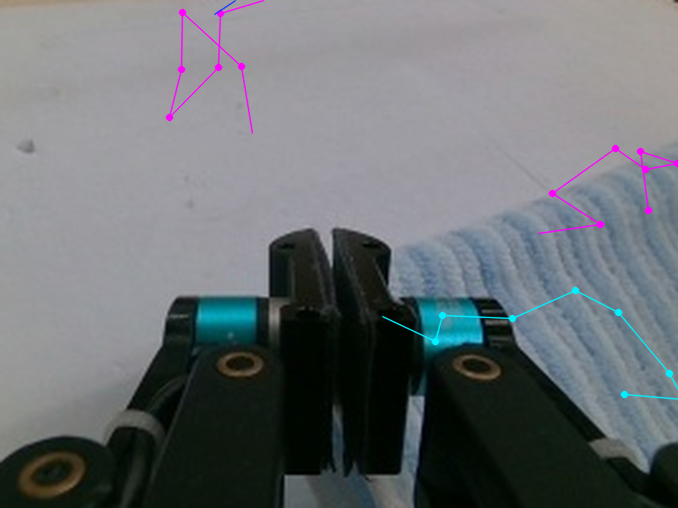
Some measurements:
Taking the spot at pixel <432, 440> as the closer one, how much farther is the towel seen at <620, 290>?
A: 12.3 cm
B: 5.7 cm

A

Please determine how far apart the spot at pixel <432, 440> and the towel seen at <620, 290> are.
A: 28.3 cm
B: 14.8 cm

B

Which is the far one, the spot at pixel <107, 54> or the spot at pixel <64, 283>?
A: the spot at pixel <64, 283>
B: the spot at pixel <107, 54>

B

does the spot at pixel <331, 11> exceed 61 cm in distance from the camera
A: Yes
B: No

B

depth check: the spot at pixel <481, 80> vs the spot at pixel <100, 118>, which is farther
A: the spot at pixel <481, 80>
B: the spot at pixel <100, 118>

A

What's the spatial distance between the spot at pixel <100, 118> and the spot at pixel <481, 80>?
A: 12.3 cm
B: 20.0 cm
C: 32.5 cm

B

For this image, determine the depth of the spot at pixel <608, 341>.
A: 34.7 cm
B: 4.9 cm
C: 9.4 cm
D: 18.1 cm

D

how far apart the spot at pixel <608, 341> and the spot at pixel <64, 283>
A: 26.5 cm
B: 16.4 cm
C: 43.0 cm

B

